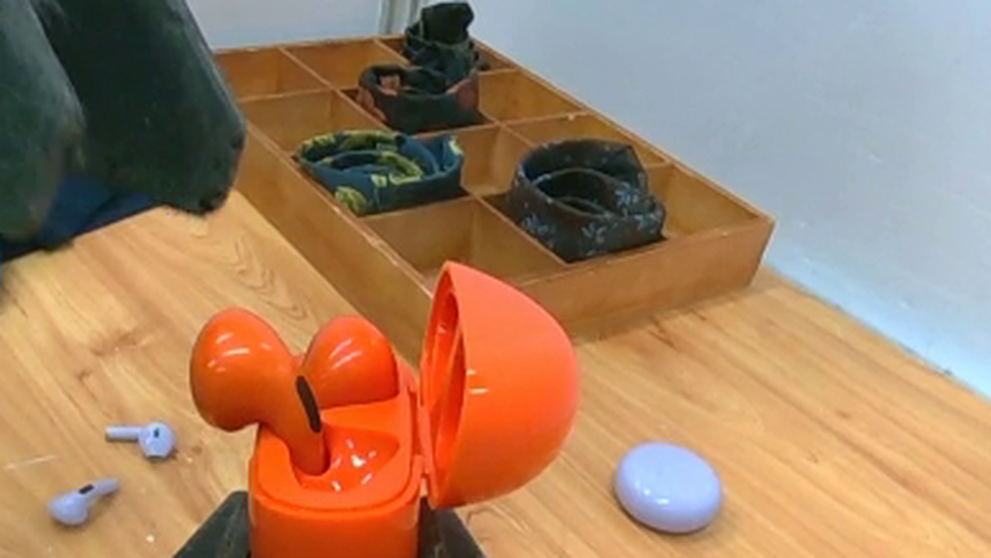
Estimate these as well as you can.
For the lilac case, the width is five centimetres.
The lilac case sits forty-five centimetres from the camera.
